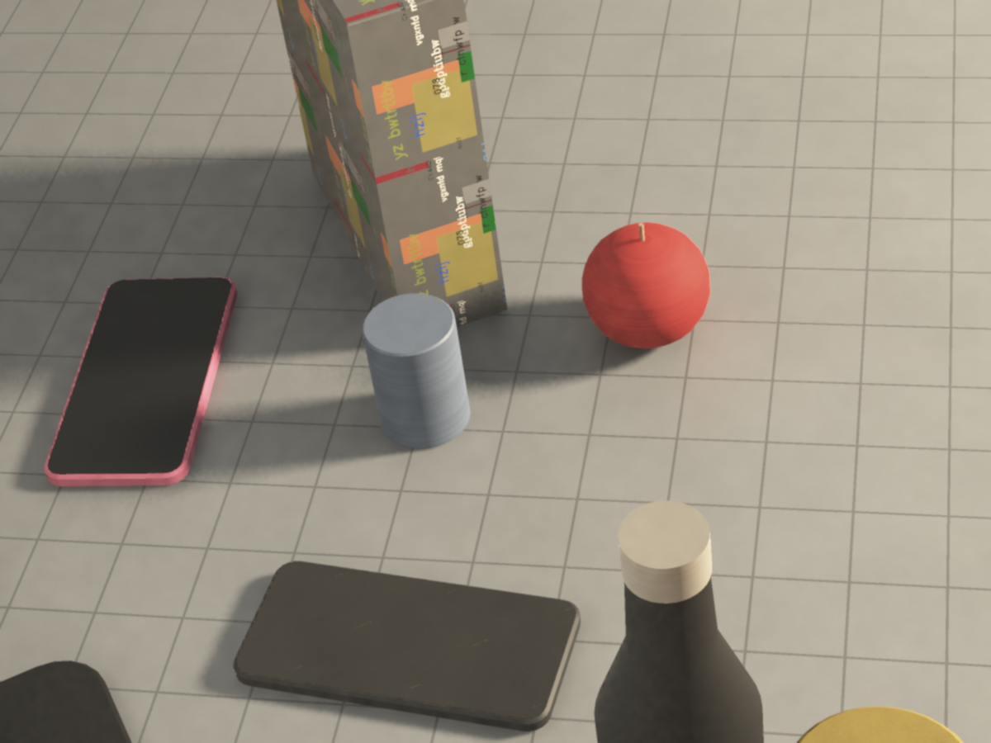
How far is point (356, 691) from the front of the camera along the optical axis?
0.93 m

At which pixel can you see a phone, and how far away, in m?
(410, 645), 0.946 m

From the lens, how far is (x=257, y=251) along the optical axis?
118.1 cm

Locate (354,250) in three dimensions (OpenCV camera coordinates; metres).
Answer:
(-0.079, -0.068, 1.172)

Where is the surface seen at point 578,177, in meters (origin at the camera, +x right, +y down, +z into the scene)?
(0.048, -0.112, 1.198)

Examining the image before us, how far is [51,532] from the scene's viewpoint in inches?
40.74

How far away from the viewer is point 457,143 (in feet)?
3.40

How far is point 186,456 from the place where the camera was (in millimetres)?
1054

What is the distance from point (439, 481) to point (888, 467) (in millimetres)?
219

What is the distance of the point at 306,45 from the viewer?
109.9 centimetres

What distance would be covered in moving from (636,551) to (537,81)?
645 mm

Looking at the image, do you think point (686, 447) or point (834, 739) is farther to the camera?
point (686, 447)

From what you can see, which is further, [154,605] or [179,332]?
[179,332]

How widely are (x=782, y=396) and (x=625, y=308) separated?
0.09 metres

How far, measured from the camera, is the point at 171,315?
1135mm

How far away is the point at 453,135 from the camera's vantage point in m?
1.03

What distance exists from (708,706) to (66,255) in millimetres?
611

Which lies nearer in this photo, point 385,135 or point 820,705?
point 820,705
